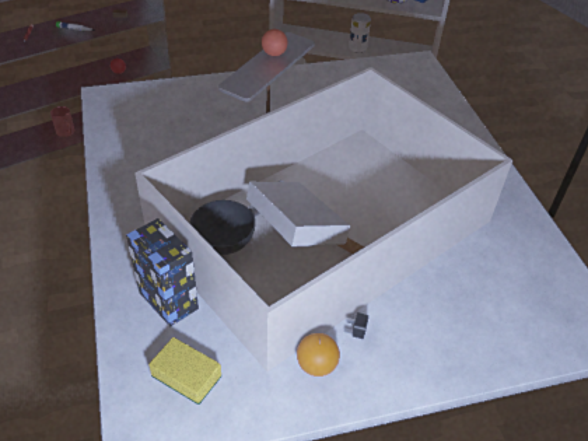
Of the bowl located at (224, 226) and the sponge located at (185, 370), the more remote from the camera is the bowl.
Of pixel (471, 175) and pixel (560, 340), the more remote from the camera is pixel (471, 175).
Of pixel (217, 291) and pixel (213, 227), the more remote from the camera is pixel (213, 227).
